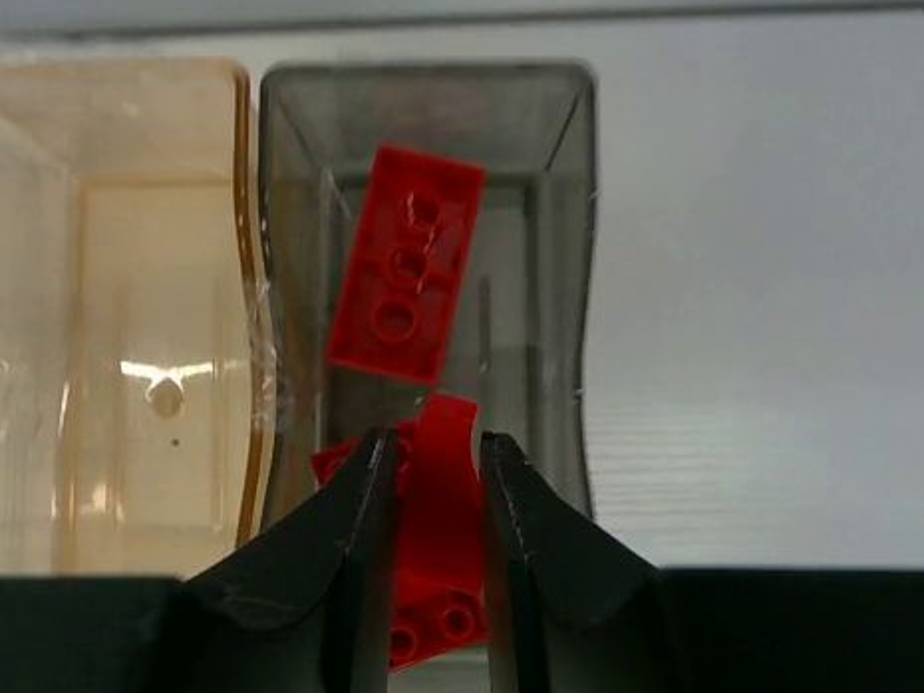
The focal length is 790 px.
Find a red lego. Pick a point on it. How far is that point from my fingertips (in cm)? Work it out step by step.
Where the fingertips would meet: at (438, 448), depth: about 14.9 cm
Red lego: at (412, 243), depth: about 22.1 cm
Forward = object depth - fingertip depth = 22.1 - 14.9 = 7.2 cm
Right of the fingertips: about -0.7 cm
Down from the fingertips: about -4.8 cm
Total distance = sqrt(forward^2 + right^2 + down^2) = sqrt(7.2^2 + (-0.7)^2 + (-4.8)^2) = 8.7 cm
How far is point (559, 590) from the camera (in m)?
0.074
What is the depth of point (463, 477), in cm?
14.9
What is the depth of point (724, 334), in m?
0.244
